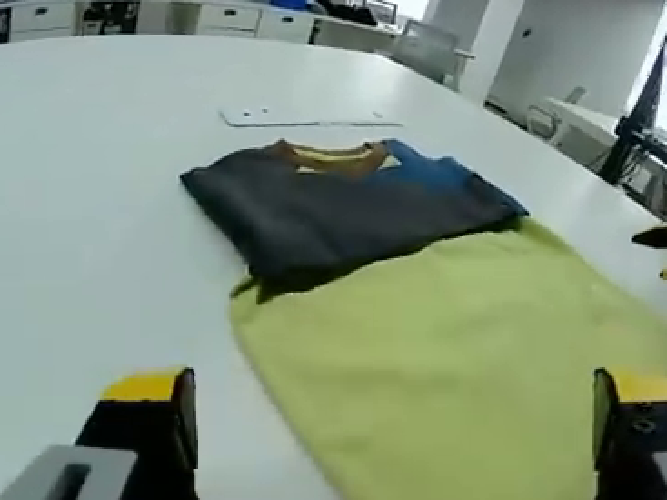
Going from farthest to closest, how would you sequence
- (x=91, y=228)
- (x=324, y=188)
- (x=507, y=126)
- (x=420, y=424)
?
(x=507, y=126) > (x=324, y=188) > (x=91, y=228) > (x=420, y=424)

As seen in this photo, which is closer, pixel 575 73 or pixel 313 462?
pixel 313 462

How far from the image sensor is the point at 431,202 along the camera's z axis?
14.60 inches

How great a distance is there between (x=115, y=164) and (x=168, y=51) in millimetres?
491

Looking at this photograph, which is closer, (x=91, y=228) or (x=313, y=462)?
(x=313, y=462)

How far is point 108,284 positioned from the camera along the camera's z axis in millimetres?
208

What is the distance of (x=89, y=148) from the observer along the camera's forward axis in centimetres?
31.9

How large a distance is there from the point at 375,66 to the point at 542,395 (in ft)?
3.153

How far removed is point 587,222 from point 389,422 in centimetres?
45.2

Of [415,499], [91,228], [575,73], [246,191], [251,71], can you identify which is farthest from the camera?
[575,73]

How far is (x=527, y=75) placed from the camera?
430.8 cm

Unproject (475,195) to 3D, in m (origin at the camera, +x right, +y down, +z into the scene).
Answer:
(0.156, -0.059, 0.400)

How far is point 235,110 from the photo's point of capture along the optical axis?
0.468 meters

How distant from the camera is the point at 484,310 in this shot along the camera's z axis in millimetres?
268

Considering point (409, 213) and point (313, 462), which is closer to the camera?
point (313, 462)

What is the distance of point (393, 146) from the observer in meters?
0.455

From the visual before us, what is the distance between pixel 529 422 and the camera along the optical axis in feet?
0.630

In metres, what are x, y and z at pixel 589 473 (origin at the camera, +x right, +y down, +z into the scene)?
(0.144, 0.141, 0.162)

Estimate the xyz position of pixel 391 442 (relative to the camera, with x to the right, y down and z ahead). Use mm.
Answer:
(26, 98, 175)

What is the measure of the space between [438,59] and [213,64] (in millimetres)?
2517

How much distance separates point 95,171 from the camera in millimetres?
292

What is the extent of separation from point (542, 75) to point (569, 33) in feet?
2.373

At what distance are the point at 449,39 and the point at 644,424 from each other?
10.290 ft
